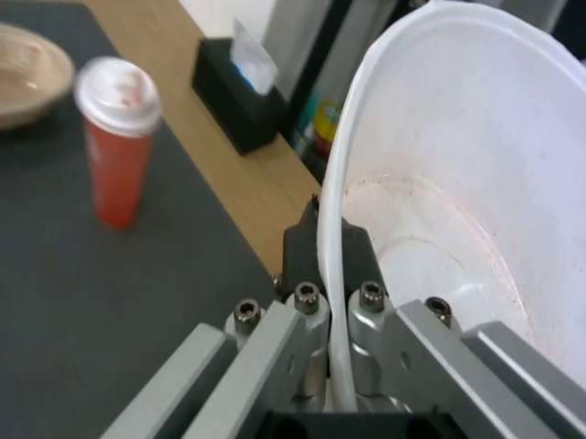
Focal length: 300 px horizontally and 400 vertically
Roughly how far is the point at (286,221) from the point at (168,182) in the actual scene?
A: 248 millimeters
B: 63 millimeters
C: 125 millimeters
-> A
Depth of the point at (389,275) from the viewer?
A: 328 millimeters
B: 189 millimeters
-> B
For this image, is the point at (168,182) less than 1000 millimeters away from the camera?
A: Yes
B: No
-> A
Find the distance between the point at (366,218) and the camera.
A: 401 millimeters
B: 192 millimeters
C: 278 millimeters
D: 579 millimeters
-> B
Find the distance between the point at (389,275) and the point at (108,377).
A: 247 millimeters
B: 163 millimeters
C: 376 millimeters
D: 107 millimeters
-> C
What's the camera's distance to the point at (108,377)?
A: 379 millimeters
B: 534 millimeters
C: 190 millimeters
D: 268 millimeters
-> A
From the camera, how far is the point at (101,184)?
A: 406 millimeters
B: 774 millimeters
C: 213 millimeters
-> A
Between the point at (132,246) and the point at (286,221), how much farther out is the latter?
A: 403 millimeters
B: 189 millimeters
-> B
